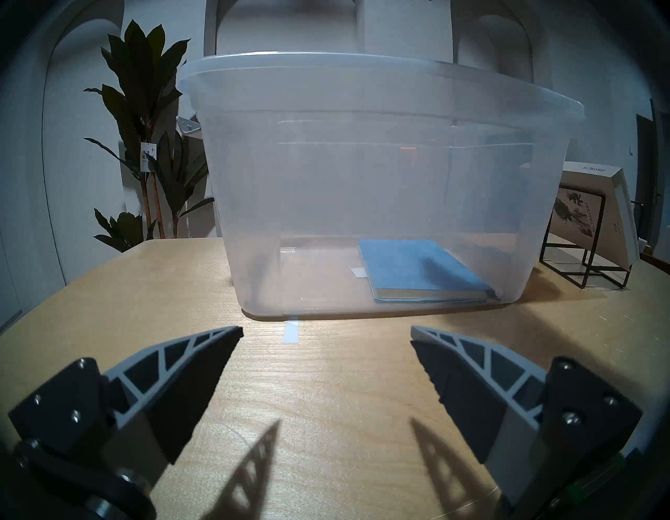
Going straight from the blue book located at (420,270) to the storage box located at (363,145) covers 5.2 in.
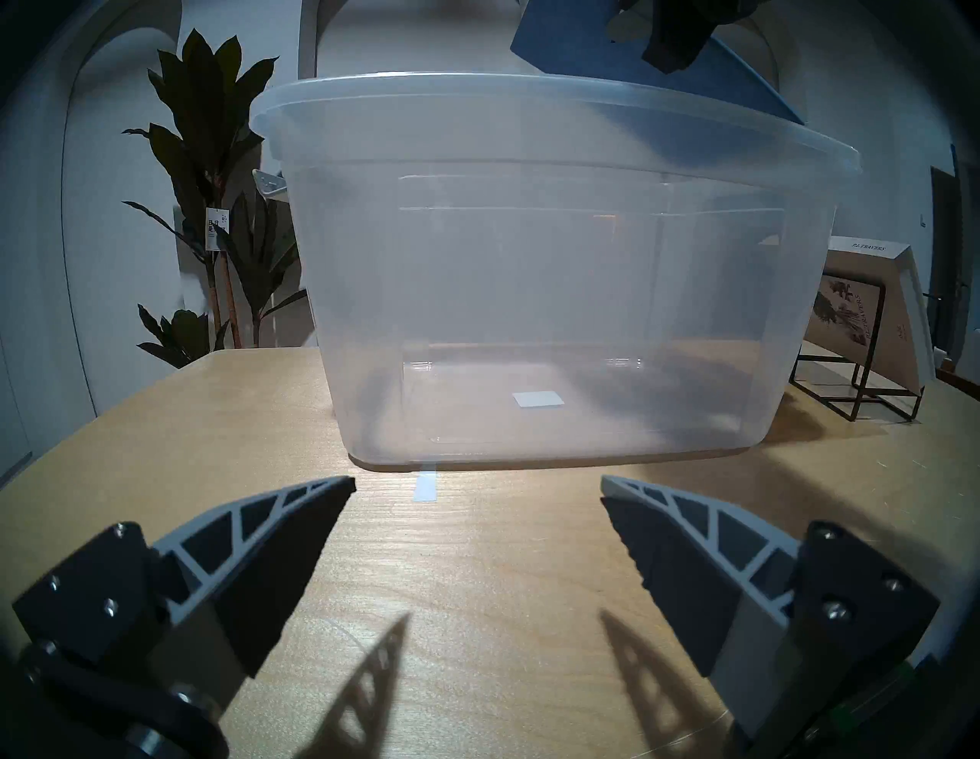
Going straight from the empty storage box located at (528,263) to the table located at (479,582) covers 6.6 in.
